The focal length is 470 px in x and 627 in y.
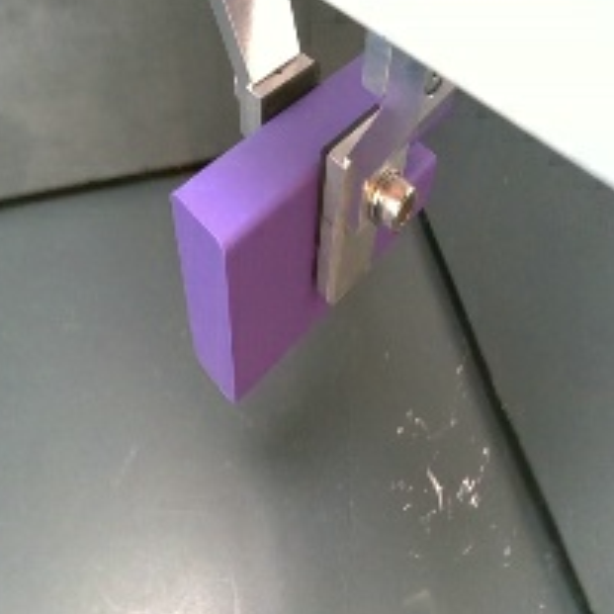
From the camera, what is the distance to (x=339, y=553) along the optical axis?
0.638 feet

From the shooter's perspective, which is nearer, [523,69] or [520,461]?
[523,69]

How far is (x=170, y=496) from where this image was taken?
199 mm

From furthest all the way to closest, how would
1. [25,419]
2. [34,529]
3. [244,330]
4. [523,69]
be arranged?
[25,419], [34,529], [244,330], [523,69]

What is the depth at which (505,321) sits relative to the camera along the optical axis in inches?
9.05

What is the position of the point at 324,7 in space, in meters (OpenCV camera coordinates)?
(0.010, -0.134, 0.284)

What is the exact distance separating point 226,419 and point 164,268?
0.079m

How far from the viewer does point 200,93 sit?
0.901ft

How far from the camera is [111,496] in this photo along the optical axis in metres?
0.196

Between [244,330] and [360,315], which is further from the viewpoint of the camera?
[360,315]

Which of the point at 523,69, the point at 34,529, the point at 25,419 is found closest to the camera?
the point at 523,69

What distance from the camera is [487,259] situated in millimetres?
243

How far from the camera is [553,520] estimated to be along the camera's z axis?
19.9 cm

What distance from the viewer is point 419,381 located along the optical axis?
235mm

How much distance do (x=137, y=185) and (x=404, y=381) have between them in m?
0.179

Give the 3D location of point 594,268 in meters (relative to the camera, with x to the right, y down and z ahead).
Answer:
(0.126, -0.012, 0.211)

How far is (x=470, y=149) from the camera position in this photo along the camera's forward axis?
265mm

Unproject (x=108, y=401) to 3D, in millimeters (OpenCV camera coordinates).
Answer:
(-96, 34, 216)

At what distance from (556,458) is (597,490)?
1.7cm

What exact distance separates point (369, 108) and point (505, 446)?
14.5cm

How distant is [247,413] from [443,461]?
0.305 ft

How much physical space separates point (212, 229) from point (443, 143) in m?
0.201
